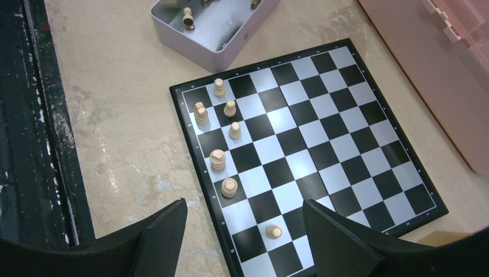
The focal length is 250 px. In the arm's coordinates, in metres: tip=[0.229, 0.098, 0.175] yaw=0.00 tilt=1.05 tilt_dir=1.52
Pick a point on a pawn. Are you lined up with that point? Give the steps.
Pawn: pixel (229, 109)
Going straight down, the gripper lands at: (232, 213)
Offset right in the picture ≈ -0.006 m
Offset up in the picture ≈ 0.125 m
Picture right, in the arm's axes = (cos(yaw), sin(yaw)) = (cos(0.00), sin(0.00)) = (1.000, 0.000)
Picture up, in the arm's axes = (-sin(yaw), cos(yaw)) = (0.000, 1.000)
Move = offset right × picture right + offset up × picture up = -0.006 × (1.000, 0.000) + 0.125 × (0.000, 1.000) = (-0.006, 0.125) m
Goal = tip + move = (0.229, 0.098) + (-0.006, 0.125) = (0.223, 0.223) m
Distance to move = √((-0.006)² + 0.125²) = 0.125 m
Lined up (within 0.02 m)? 0.125 ≥ 0.02, so no
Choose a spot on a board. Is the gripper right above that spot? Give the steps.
Board: pixel (321, 149)
Going straight down, the gripper lands at: (232, 213)
Offset right in the picture ≈ 0.114 m
Offset up in the picture ≈ 0.080 m
Picture right, in the arm's axes = (cos(yaw), sin(yaw)) = (cos(0.00), sin(0.00)) = (1.000, 0.000)
Picture up, in the arm's axes = (-sin(yaw), cos(yaw)) = (0.000, 1.000)
Move = offset right × picture right + offset up × picture up = 0.114 × (1.000, 0.000) + 0.080 × (0.000, 1.000) = (0.114, 0.080) m
Goal = tip + move = (0.229, 0.098) + (0.114, 0.080) = (0.343, 0.178) m
Distance to move = √(0.114² + 0.080²) = 0.139 m
Lined up (within 0.02 m)? 0.139 ≥ 0.02, so no
